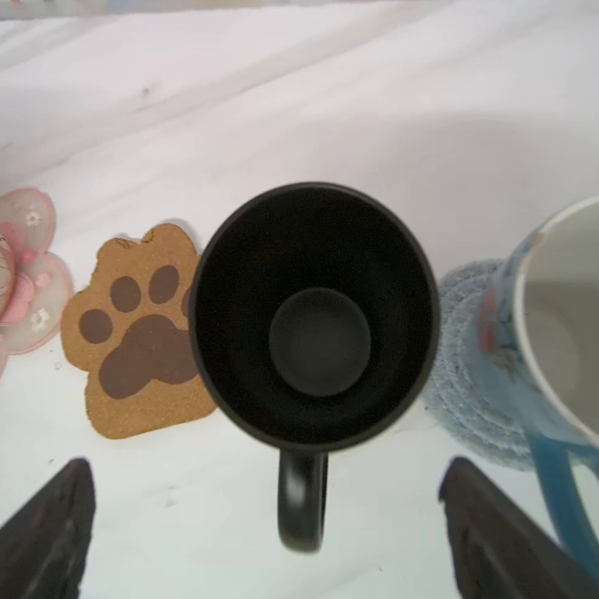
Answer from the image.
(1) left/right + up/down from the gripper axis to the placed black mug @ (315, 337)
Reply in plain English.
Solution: To line the gripper up with the placed black mug @ (315, 337) in its own frame, it should move 1.3 inches right and 2.5 inches down.
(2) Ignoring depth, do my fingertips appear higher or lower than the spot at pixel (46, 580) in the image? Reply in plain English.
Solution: The fingertips are higher in the image.
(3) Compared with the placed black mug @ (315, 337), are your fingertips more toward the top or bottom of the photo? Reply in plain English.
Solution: The fingertips are closer to the bottom edge than the placed black mug @ (315, 337).
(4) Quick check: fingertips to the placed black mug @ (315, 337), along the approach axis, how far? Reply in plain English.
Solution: Ignoring sideways offset, the placed black mug @ (315, 337) is ahead of the fingertips along the gripper's pointing direction by 5.1 inches.
